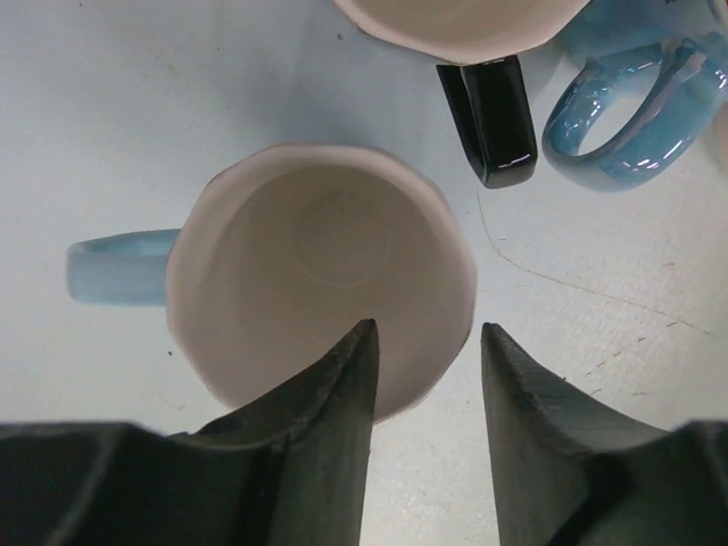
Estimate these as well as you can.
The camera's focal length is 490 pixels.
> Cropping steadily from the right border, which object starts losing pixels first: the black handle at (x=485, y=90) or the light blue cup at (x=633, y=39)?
The light blue cup
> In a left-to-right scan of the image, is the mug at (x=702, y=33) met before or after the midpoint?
After
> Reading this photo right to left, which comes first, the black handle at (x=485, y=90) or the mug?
The mug
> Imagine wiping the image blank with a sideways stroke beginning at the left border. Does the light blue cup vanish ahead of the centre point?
No
